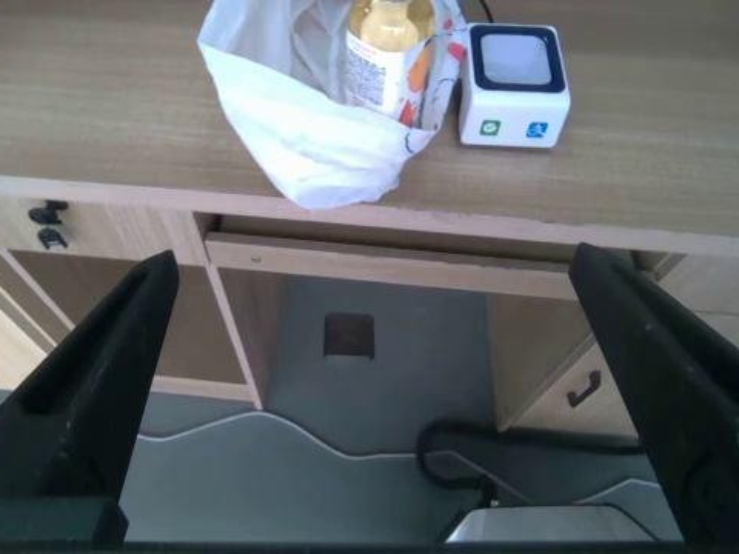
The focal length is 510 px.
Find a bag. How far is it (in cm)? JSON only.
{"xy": [330, 148], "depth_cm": 41.4}
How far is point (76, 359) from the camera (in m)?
0.093
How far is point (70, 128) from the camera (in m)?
0.508
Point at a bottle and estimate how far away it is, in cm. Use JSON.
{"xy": [391, 23], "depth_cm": 37.0}
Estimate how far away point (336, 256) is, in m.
0.554
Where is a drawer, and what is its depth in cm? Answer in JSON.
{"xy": [107, 231], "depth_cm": 55.1}
